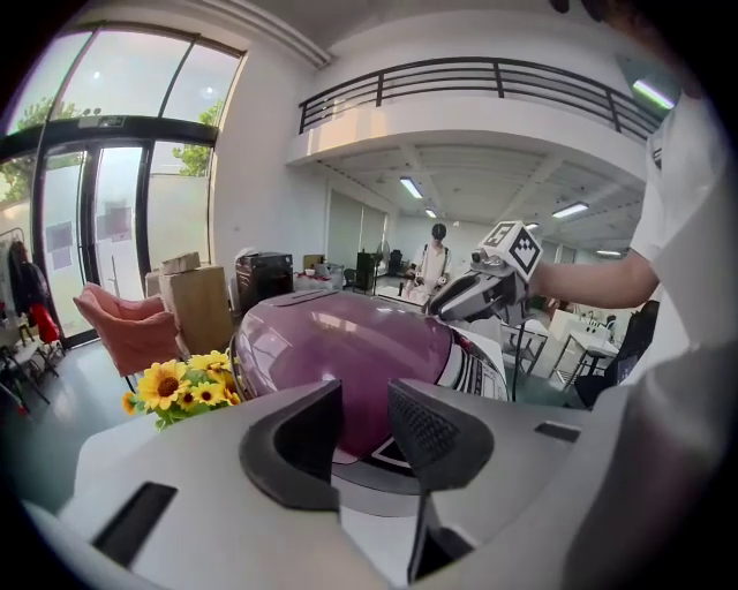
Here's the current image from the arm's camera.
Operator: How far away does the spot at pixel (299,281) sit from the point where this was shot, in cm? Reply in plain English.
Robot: From the lens, the spot at pixel (299,281) is about 263.8 centimeters away.
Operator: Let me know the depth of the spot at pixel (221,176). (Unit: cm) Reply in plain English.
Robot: The spot at pixel (221,176) is at a depth of 170.0 centimeters.
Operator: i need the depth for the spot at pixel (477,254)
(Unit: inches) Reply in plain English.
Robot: The camera is separated from the spot at pixel (477,254) by 10.6 inches.
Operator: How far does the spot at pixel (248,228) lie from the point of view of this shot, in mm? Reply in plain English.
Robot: In camera coordinates, the spot at pixel (248,228) has a depth of 2300 millimeters.
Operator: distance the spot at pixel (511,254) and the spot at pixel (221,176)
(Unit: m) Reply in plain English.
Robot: Between the spot at pixel (511,254) and the spot at pixel (221,176), the distance is 3.035 meters.
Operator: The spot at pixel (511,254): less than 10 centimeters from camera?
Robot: no
